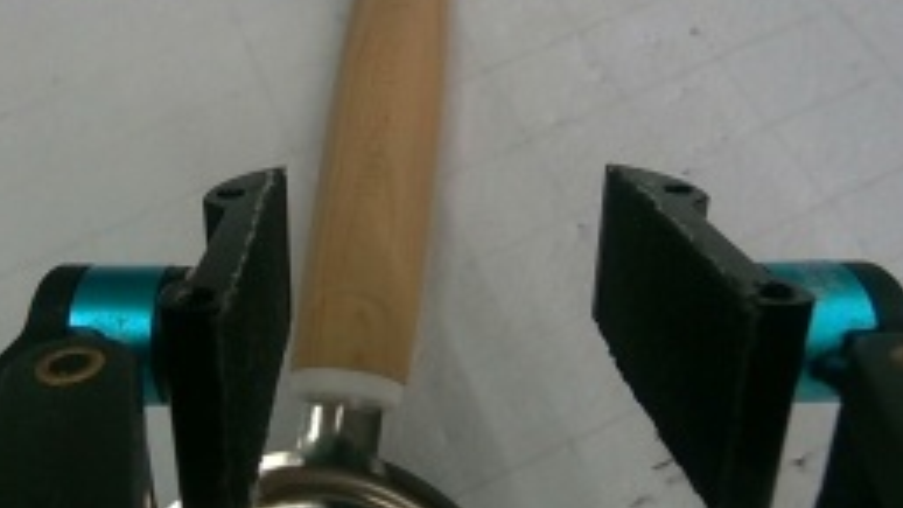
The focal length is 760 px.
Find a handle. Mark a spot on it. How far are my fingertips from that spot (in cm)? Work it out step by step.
Where the fingertips would meet: pixel (426, 243), depth: about 11.2 cm
Handle: pixel (376, 190), depth: about 14.8 cm
Ahead = object depth - fingertip depth = 14.8 - 11.2 = 3.6 cm
Right of the fingertips: about -0.7 cm
Down from the fingertips: about -0.8 cm
Straight-line distance = sqrt(ahead^2 + right^2 + down^2) = sqrt(3.6^2 + (-0.7)^2 + (-0.8)^2) = 3.8 cm
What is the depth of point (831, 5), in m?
0.174
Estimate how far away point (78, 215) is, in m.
0.169
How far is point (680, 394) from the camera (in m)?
0.075
